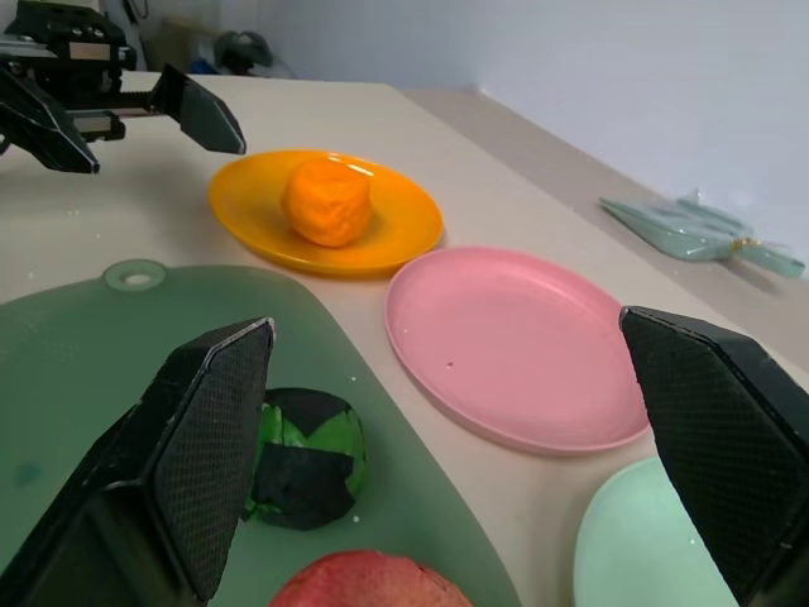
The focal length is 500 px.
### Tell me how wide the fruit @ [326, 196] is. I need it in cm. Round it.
Just about 7 centimetres.

